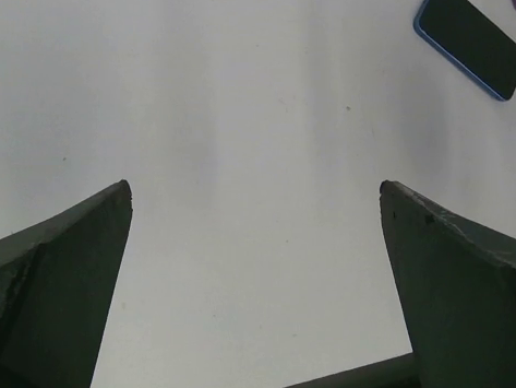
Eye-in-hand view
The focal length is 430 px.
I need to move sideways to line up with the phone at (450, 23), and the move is 20.8 centimeters to the right.
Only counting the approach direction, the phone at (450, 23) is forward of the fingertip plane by 29.9 centimeters.
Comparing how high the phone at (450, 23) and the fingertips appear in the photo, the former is higher.
